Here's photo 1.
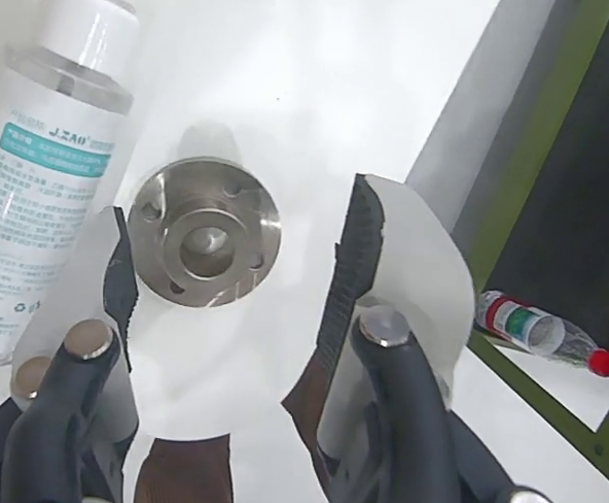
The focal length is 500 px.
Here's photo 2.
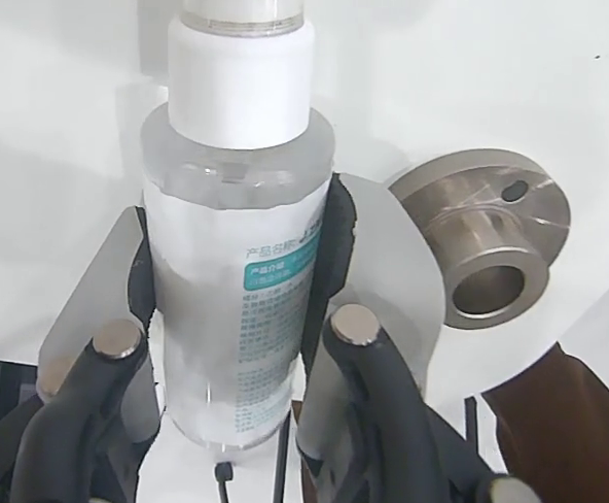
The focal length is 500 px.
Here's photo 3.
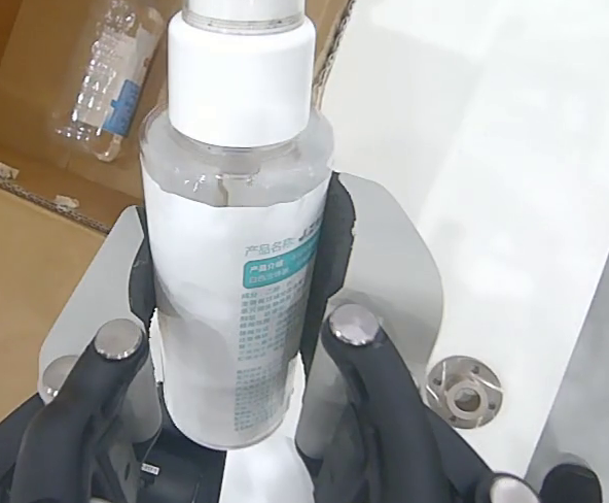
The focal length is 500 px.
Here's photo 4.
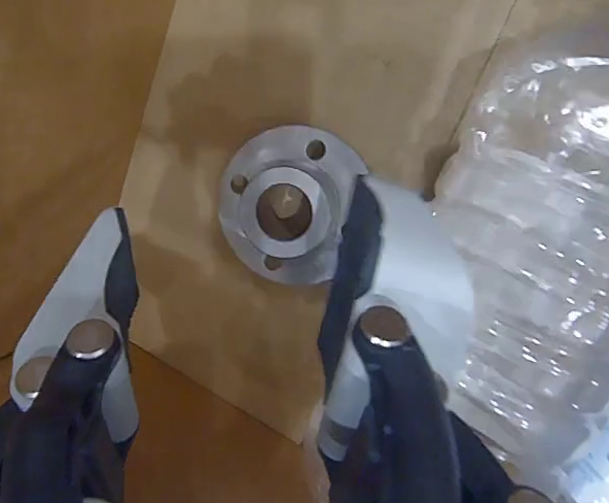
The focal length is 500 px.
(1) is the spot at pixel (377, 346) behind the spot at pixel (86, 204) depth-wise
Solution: No.
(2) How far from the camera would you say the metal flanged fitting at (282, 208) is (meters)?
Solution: 0.177 meters.
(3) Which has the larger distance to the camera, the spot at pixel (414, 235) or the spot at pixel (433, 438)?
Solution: The spot at pixel (414, 235).
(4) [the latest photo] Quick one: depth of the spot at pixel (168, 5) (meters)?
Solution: 0.171 meters.
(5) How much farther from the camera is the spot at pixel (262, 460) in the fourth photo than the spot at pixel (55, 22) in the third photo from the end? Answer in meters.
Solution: 0.095 meters.
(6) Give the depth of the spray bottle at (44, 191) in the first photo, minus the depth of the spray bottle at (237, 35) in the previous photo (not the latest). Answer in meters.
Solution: 0.058 meters.
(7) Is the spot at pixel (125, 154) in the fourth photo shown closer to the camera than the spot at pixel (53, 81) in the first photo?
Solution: No.
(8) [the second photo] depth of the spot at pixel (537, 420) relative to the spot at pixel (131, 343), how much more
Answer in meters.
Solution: 0.450 meters.
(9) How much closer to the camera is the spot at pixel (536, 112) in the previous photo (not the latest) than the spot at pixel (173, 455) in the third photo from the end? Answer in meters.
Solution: 1.042 meters.
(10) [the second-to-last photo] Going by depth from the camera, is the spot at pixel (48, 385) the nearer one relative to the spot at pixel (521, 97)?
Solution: Yes.
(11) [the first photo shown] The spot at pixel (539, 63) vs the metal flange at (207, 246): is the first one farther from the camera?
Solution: Yes.
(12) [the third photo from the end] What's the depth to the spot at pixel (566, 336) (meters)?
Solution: 1.264 meters.
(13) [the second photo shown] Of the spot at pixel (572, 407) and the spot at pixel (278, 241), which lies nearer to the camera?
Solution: The spot at pixel (278, 241).
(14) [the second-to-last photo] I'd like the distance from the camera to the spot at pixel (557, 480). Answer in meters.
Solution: 0.983 meters.
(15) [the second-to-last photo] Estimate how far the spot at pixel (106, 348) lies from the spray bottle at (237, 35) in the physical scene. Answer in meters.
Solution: 0.057 meters.
